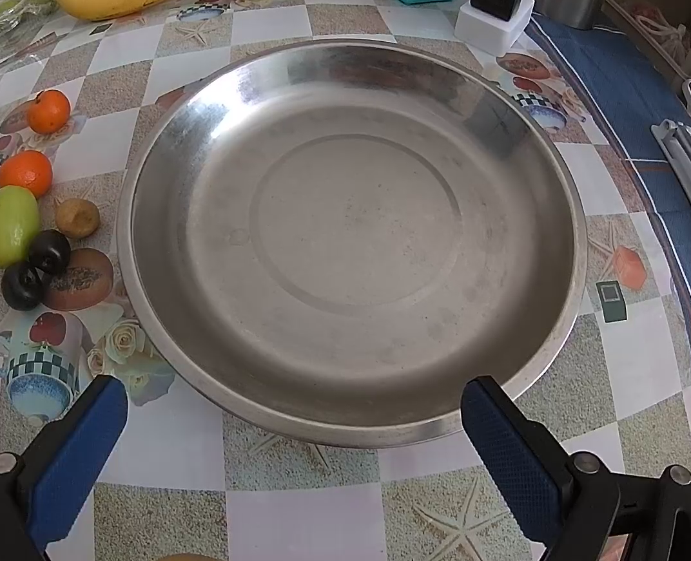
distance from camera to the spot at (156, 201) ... 0.181 meters
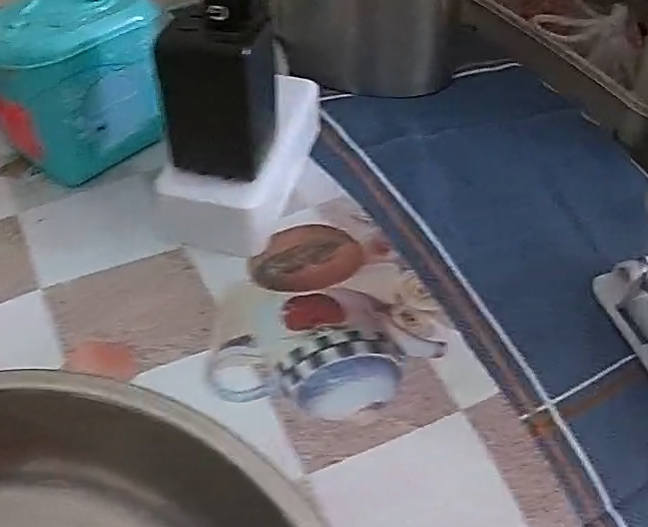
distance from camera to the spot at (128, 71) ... 0.282 meters
